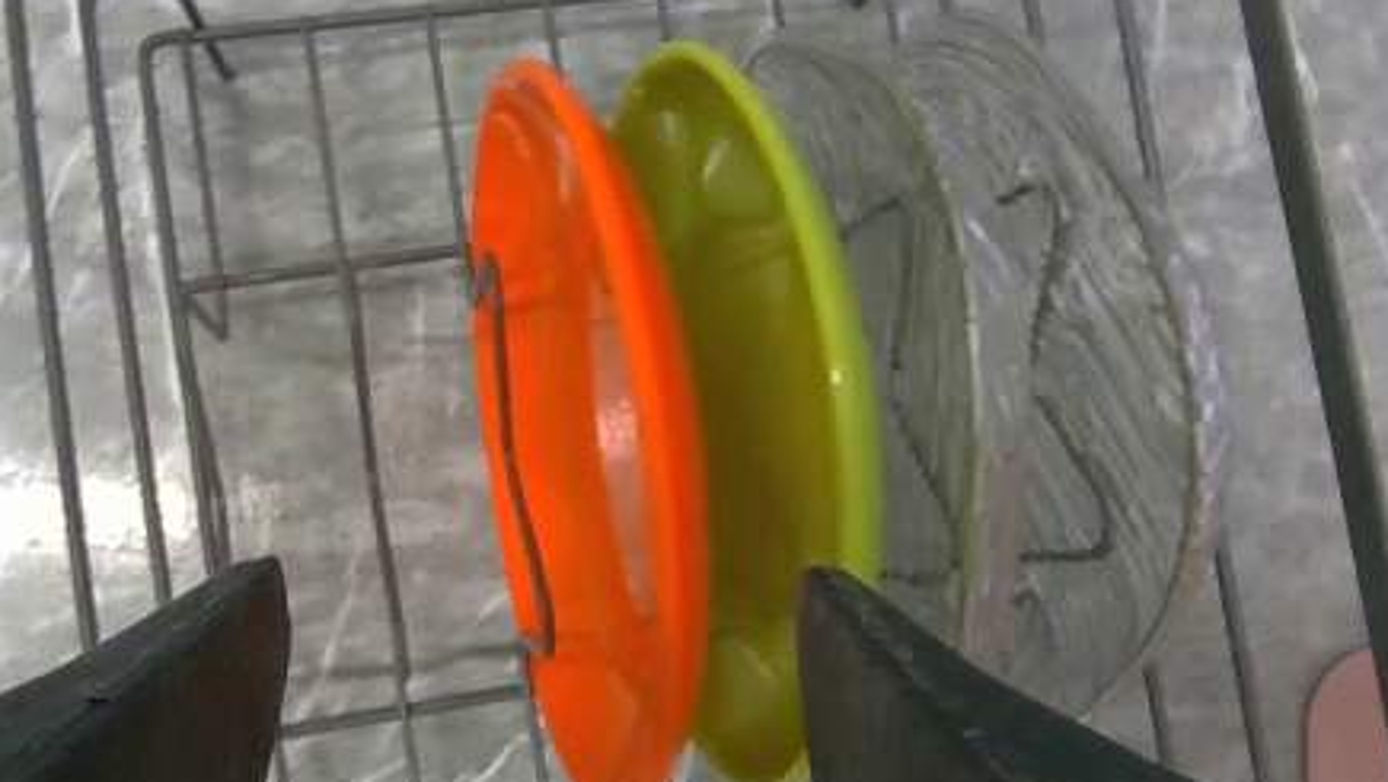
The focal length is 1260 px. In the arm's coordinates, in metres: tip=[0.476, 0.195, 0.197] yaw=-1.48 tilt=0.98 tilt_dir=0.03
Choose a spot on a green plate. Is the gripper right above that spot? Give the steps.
Green plate: pixel (687, 97)
Spot straight below the gripper: (505, 582)
Error right in the image ~ 0.032 m
Error up in the image ~ 0.094 m
Image right, in the arm's axes = (cos(yaw), sin(yaw)) = (cos(-1.48), sin(-1.48)) = (0.091, -0.996)
Image up, in the arm's axes = (-sin(yaw), cos(yaw)) = (0.996, 0.091)
Move = error right * image right + error up * image up = 0.032 * (0.091, -0.996) + 0.094 * (0.996, 0.091) = (0.097, -0.023) m
Target = tip + move = (0.476, 0.195) + (0.097, -0.023) = (0.573, 0.172) m
Length of the move = sqrt(0.097**2 + (-0.023)**2) = 0.100 m
Lined up (within 0.02 m)? 0.100 >= 0.02, so no
